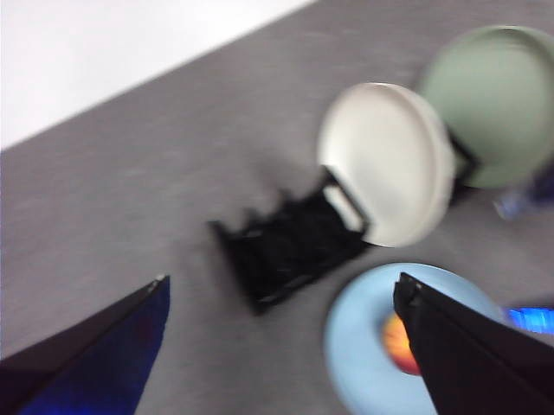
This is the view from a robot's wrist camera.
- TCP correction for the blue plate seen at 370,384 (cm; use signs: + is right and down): [+10.1, +28.5]
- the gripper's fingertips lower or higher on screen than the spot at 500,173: lower
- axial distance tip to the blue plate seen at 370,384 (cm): 24.7
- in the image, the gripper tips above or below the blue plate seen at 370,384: above
